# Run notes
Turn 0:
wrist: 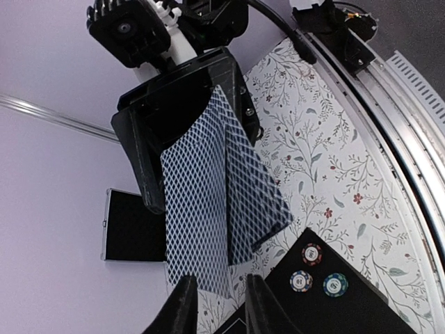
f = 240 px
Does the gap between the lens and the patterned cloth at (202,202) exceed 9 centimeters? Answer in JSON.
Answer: {"value": true}
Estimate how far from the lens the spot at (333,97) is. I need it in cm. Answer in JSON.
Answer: {"value_cm": 45.4}
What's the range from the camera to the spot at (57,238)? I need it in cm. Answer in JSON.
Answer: {"value_cm": 54.9}
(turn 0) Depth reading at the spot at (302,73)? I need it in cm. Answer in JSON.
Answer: {"value_cm": 52.9}
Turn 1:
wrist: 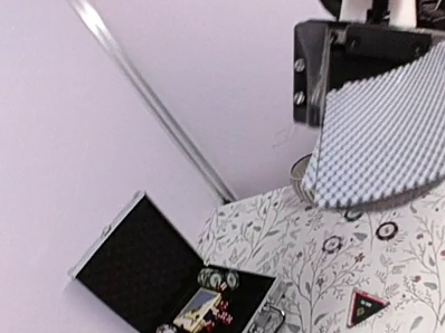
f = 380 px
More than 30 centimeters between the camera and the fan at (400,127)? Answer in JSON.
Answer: {"value": false}
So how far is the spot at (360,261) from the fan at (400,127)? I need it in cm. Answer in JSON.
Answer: {"value_cm": 47.7}
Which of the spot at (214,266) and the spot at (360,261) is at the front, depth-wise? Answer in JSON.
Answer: {"value": "spot at (360,261)"}
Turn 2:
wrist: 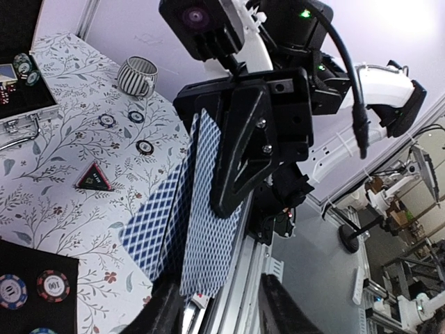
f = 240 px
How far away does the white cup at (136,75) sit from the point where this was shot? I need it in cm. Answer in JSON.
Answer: {"value_cm": 50.9}
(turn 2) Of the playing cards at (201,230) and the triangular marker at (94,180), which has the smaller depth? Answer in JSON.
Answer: {"value": "playing cards"}
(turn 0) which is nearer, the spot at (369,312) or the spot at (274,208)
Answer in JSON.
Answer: {"value": "spot at (274,208)"}
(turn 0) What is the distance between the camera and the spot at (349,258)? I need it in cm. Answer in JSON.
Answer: {"value_cm": 35.2}
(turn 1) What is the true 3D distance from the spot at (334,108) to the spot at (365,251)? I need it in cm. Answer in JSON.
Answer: {"value_cm": 46.1}
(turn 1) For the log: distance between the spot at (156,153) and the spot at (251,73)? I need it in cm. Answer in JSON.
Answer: {"value_cm": 30.3}
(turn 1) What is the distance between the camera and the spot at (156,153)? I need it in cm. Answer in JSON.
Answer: {"value_cm": 92.5}
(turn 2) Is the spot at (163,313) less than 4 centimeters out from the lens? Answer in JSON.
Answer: {"value": false}
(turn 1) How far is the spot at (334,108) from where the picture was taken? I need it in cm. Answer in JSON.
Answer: {"value_cm": 18.3}
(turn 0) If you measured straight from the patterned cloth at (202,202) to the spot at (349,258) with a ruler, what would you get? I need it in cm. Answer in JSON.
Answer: {"value_cm": 35.7}
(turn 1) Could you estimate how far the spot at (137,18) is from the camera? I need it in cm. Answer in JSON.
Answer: {"value_cm": 82.6}
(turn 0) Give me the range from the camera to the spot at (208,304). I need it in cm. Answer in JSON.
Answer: {"value_cm": 55.9}
